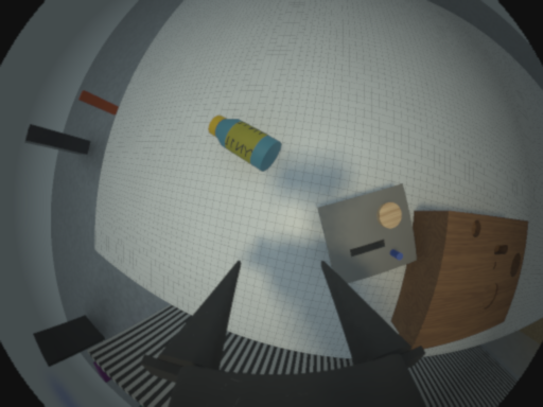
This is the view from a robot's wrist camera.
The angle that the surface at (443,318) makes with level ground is 0°.
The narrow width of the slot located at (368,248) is 0.009 metres.
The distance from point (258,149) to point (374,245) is 0.174 metres.
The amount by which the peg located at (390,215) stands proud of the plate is 0.009 metres.
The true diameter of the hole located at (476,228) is 0.019 metres.
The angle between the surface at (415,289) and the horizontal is 90°.
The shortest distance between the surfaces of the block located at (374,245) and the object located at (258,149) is 0.078 metres.
